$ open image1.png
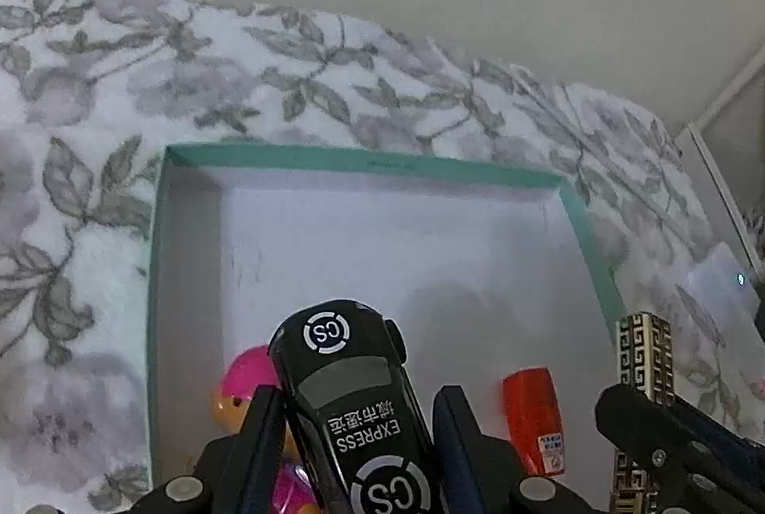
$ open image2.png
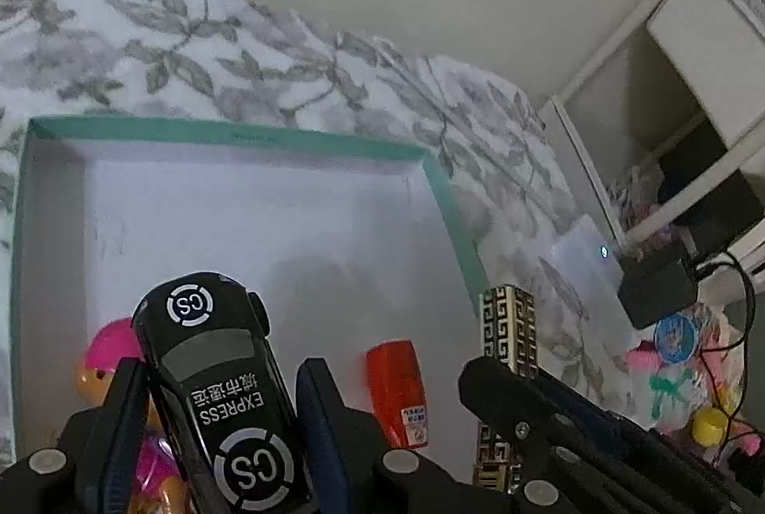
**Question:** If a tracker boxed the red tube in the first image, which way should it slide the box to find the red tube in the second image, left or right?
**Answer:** Left

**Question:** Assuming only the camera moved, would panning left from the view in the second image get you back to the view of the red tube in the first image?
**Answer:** Yes

